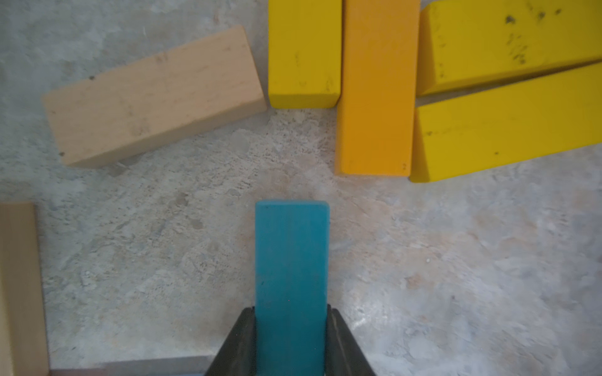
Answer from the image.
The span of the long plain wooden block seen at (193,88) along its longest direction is 82 mm.
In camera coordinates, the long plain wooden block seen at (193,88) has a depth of 80 mm.
